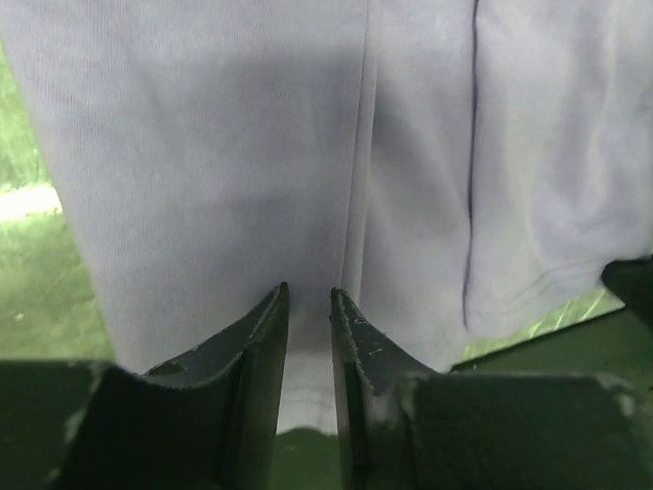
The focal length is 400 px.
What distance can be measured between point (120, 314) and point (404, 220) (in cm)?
10.9

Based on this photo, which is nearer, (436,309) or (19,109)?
(19,109)

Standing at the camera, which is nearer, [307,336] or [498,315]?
[307,336]

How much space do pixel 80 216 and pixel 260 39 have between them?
0.244ft

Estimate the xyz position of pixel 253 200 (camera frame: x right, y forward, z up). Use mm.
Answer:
(-25, 136, 15)

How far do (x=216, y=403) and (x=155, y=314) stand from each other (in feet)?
0.282

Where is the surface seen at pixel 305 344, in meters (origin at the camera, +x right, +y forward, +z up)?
(-0.008, 0.164, -0.041)

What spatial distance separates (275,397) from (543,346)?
177mm

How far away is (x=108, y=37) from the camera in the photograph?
10.3 centimetres

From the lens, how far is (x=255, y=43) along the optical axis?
0.118 metres

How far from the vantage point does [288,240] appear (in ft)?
0.475

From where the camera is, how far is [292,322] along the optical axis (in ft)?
0.518

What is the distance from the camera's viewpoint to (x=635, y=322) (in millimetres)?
253

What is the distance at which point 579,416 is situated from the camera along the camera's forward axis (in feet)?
0.104

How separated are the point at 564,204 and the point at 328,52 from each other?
0.423 feet

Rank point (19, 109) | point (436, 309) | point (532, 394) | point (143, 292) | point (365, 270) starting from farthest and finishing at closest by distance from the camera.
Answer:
point (436, 309) > point (365, 270) > point (143, 292) > point (19, 109) > point (532, 394)

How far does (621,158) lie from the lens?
183 mm

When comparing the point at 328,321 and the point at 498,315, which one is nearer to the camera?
the point at 328,321

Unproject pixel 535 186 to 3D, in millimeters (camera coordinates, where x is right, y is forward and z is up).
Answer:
(92, 175, 26)

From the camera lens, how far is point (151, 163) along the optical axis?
11.8 centimetres

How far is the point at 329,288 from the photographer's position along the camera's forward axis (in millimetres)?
158

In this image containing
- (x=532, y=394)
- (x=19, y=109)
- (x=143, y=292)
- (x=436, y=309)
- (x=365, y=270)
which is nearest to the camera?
(x=532, y=394)

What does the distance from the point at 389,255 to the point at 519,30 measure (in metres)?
0.096
